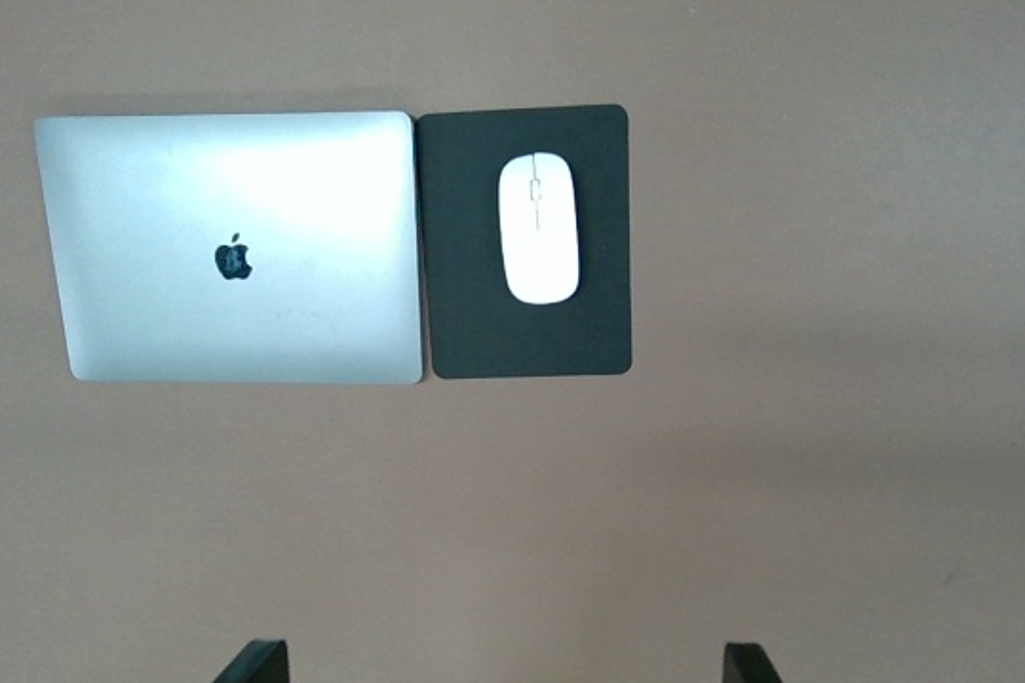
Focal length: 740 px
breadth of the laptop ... 211 mm
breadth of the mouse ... 57 mm
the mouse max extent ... 114 mm
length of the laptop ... 304 mm
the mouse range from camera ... 571 mm
